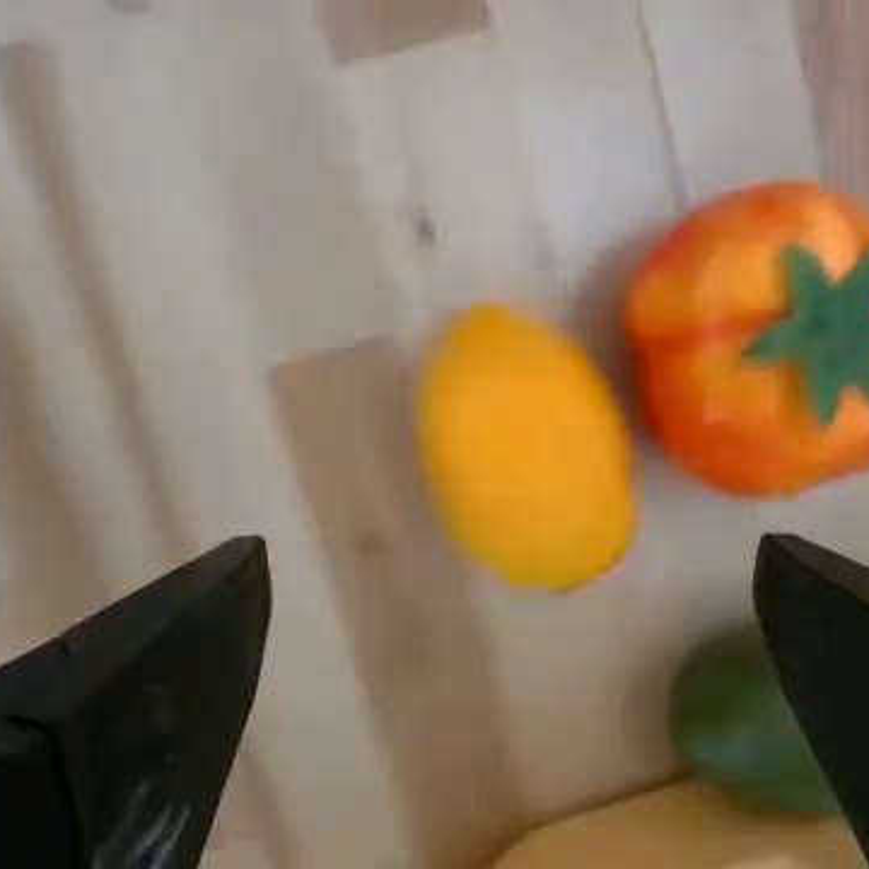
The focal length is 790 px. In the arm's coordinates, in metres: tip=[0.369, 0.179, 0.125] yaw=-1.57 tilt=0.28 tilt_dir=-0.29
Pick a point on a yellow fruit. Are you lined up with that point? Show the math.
Yellow fruit: at (522, 452)
Where the gripper would land: (458, 484)
Gap right in the picture: about 0.015 m
Gap up in the picture: about 0.008 m
Picture right, in the arm's axes = (cos(yaw), sin(yaw)) = (cos(-1.57), sin(-1.57)) = (0.001, -1.000)
Picture up, in the arm's axes = (-sin(yaw), cos(yaw)) = (1.000, 0.001)
Move = gap right * picture right + gap up * picture up = 0.015 * (0.001, -1.000) + 0.008 * (1.000, 0.001) = (0.008, -0.015) m
Goal = tip + move = (0.369, 0.179) + (0.008, -0.015) = (0.377, 0.164) m
Length of the move = sqrt(0.008^2 + (-0.015)^2) = 0.017 m
Lined up (within 0.02 m)? 0.017 < 0.02, so yes
